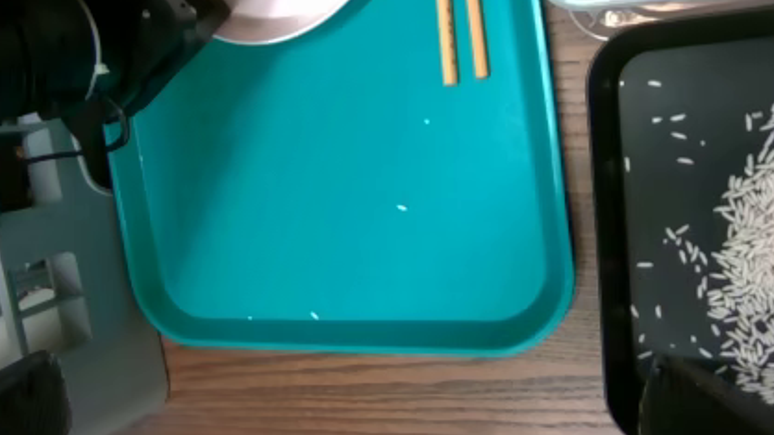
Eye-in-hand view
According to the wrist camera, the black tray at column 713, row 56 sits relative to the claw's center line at 0.6 cm up.
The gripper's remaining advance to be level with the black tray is 18.9 cm.
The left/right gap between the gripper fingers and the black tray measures 15.8 cm to the right.
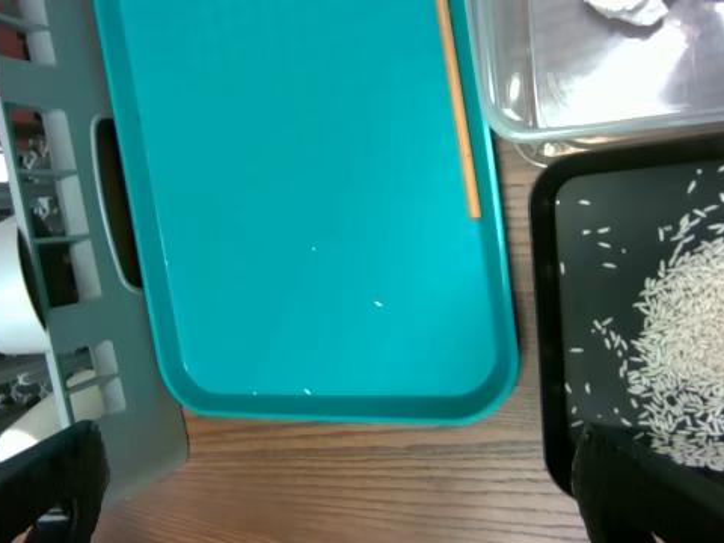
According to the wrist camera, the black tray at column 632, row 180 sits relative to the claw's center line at 0.6 cm up.
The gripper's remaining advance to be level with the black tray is 18.9 cm.
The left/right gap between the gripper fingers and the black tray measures 15.8 cm to the right.
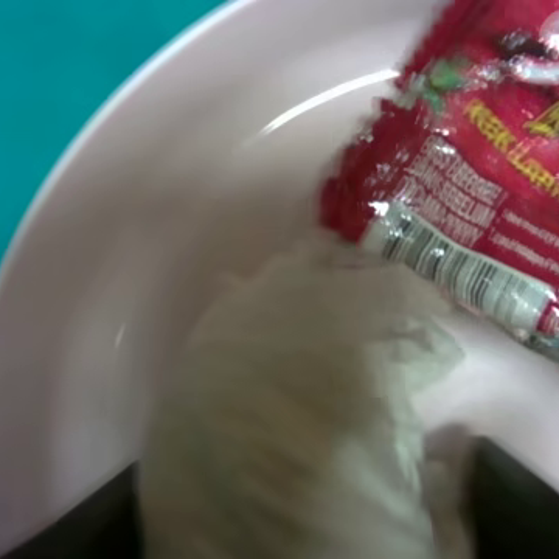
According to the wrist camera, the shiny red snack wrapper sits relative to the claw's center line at 4.7 cm up.
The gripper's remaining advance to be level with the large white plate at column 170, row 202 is 1.9 cm.
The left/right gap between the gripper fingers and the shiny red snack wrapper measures 4.3 cm to the right.
